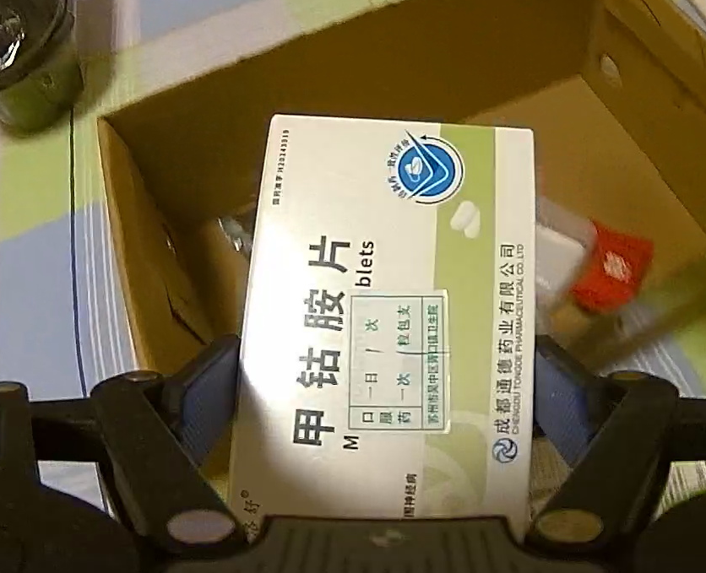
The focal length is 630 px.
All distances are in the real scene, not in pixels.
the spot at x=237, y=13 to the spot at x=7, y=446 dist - 23 in
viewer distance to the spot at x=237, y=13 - 23 in
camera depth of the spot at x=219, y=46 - 22 in
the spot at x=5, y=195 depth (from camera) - 20 in
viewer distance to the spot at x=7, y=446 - 3 in
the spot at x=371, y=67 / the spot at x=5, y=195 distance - 14 in
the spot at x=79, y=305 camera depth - 18 in
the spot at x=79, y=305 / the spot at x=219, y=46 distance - 11 in
